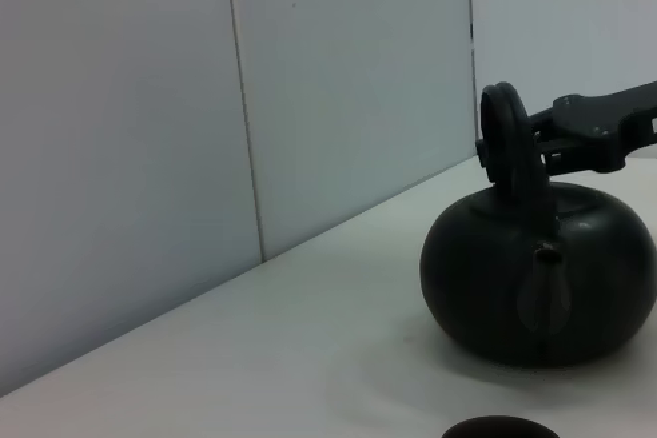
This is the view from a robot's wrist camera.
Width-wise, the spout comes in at 2 centimeters.
